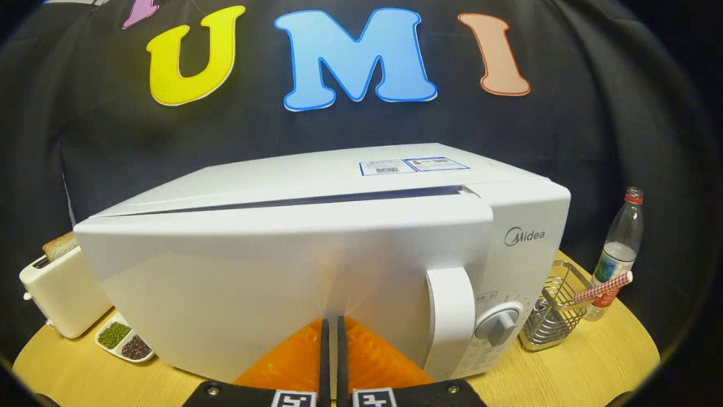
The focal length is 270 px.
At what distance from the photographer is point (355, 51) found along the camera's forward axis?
490mm

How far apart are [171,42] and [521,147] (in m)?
0.956

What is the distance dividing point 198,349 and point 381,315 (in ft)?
0.564

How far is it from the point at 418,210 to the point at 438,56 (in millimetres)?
566

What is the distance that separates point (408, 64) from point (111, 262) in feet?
2.051

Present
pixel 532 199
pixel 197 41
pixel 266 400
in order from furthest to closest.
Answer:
pixel 197 41 > pixel 532 199 > pixel 266 400

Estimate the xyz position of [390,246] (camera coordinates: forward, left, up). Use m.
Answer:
(0.118, -0.013, -0.022)

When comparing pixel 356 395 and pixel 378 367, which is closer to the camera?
pixel 356 395

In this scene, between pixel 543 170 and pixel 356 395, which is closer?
pixel 356 395

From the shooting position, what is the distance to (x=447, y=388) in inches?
2.51

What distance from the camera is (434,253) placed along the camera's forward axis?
120 mm

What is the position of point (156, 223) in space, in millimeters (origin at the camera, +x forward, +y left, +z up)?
(119, 117, -12)

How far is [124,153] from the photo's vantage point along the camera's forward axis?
491 millimetres

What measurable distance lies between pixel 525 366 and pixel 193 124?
78.3cm

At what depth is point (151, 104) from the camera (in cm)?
47.5

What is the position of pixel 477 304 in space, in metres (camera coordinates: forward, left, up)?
(0.142, -0.073, -0.070)

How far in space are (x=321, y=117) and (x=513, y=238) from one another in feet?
1.633

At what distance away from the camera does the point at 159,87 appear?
0.468 meters

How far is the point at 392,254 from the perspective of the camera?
0.119 metres

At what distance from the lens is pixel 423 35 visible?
48.1 cm

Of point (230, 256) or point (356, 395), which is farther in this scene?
point (230, 256)

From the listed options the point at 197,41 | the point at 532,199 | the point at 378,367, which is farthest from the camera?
the point at 197,41

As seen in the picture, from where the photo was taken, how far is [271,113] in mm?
523
